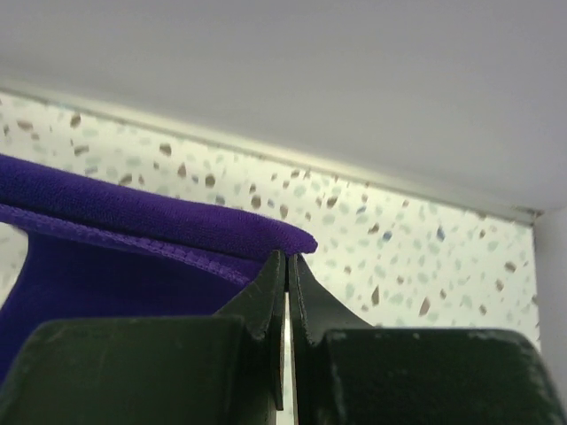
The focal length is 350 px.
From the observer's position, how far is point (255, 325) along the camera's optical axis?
7.4cm

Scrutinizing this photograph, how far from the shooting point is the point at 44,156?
0.455 m

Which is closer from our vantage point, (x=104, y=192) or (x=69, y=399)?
(x=69, y=399)

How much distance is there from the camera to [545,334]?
0.516m

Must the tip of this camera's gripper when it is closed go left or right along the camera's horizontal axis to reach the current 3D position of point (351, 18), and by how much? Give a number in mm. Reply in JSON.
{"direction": "right", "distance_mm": 57}

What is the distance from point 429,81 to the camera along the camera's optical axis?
0.371 metres

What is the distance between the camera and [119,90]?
482mm

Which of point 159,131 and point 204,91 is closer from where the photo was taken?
point 204,91

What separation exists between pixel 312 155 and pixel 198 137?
0.562 ft

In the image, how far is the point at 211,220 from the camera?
159mm

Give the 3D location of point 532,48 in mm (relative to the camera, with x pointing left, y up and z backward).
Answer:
(-222, 155, -315)

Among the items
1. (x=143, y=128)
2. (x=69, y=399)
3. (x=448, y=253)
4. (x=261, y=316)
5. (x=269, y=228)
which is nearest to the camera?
(x=69, y=399)

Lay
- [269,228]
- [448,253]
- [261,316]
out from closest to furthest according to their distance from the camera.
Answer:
1. [261,316]
2. [269,228]
3. [448,253]

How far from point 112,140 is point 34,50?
13.7 centimetres

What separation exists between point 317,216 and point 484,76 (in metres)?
0.262

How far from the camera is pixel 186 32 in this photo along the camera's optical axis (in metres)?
0.368

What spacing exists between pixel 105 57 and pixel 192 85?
107 millimetres

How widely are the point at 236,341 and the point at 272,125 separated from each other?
19.03 inches

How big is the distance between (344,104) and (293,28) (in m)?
0.120

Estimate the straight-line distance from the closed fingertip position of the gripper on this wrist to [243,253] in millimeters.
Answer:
21

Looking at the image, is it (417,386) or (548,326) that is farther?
(548,326)

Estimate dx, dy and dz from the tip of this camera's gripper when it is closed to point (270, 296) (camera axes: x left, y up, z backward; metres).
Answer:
(0.004, -0.003, 0.055)

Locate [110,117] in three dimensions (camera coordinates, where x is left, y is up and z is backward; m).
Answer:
(0.256, 0.143, -0.490)

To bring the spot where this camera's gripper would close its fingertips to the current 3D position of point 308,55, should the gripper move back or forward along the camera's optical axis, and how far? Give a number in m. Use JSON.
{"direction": "forward", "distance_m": 0.219}

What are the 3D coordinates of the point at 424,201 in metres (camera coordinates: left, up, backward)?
(-0.212, 0.026, -0.548)

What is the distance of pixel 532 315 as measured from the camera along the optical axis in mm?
522

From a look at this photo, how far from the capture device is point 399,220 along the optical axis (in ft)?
1.732
